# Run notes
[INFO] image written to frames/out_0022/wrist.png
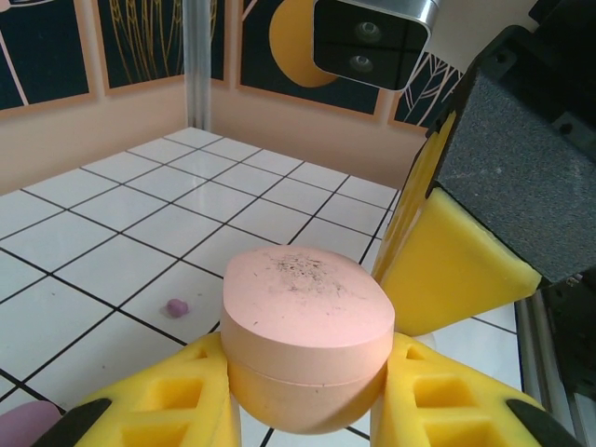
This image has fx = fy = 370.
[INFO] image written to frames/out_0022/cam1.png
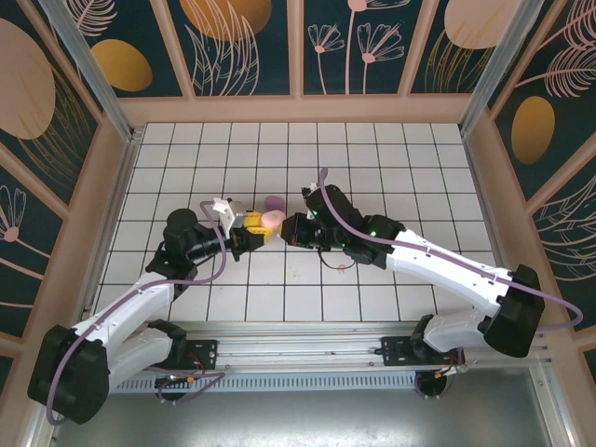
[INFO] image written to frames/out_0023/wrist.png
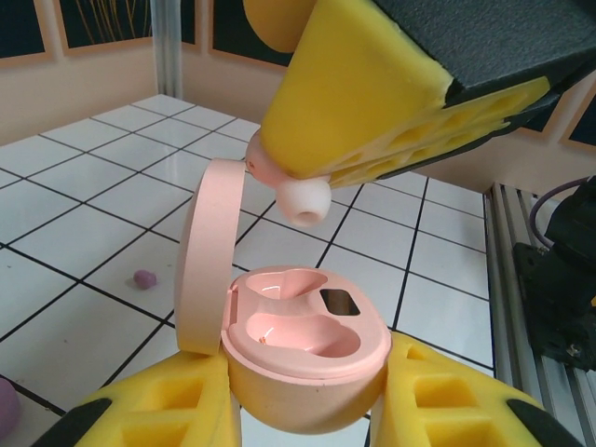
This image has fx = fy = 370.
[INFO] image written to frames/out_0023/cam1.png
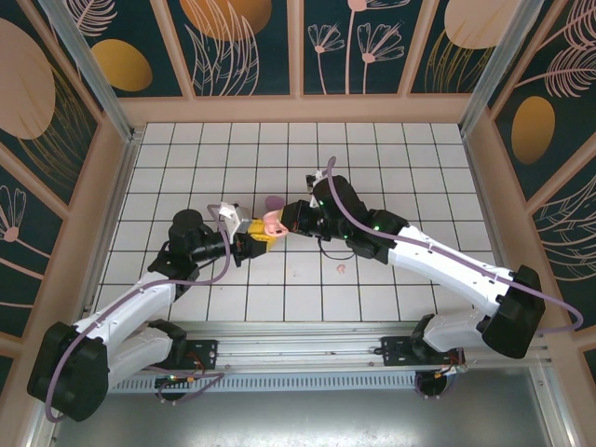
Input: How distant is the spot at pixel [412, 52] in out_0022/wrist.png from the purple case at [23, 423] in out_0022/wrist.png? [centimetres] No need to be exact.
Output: They're about 33cm apart.
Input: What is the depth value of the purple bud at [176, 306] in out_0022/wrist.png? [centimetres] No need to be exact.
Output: Roughly 38cm from the viewpoint.
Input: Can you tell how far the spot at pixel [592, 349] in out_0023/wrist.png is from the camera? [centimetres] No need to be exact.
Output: Depth: 37cm.
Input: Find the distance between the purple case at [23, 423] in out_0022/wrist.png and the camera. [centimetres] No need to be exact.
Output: 26cm from the camera.
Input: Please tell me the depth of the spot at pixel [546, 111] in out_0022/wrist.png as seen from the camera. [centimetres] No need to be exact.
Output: Maybe 10cm.
